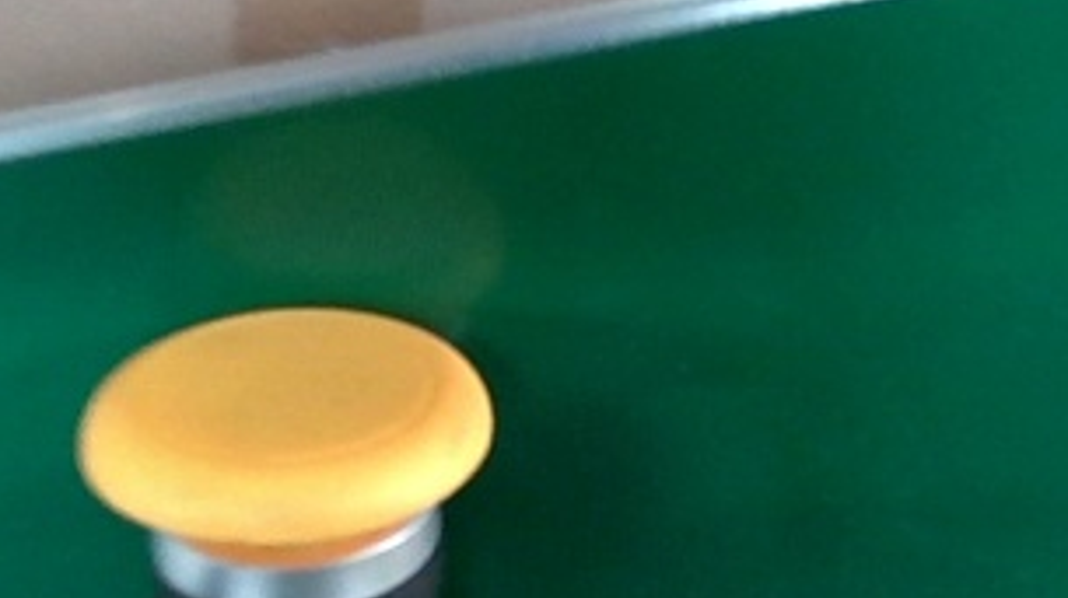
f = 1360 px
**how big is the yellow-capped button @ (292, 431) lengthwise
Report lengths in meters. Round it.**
0.04m

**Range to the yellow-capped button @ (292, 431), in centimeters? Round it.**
13cm

